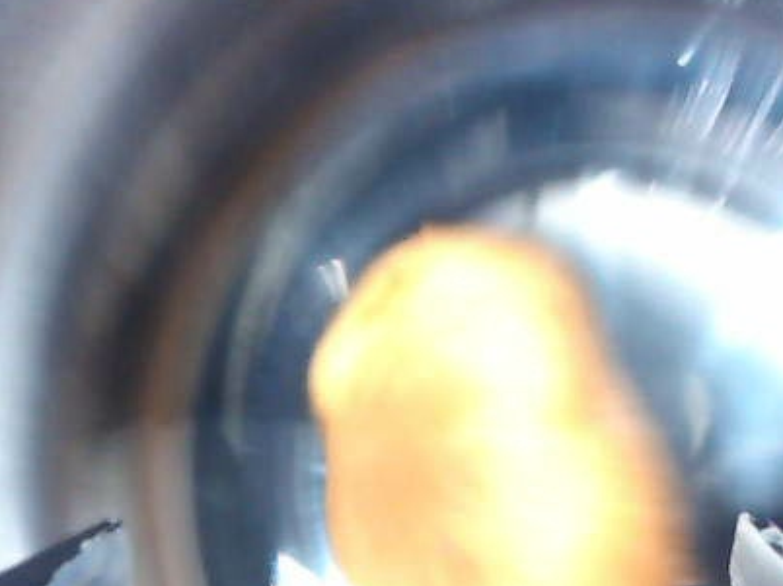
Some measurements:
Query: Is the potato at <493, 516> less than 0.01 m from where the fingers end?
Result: No.
